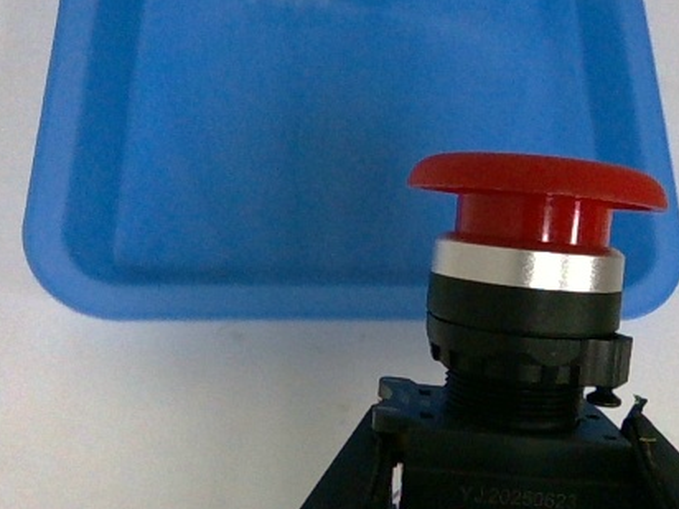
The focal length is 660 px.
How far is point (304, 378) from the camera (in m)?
0.268
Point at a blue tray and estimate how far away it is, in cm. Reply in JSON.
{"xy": [233, 135], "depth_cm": 29.2}
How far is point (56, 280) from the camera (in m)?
0.228
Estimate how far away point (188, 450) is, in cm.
25.0
